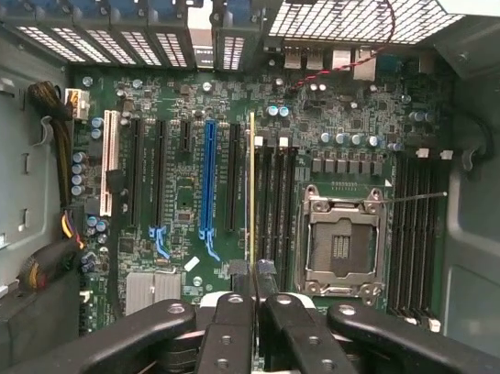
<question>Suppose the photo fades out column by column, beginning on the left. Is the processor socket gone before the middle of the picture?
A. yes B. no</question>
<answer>B. no</answer>
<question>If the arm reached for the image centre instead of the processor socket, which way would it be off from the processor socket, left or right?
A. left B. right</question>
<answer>A. left</answer>
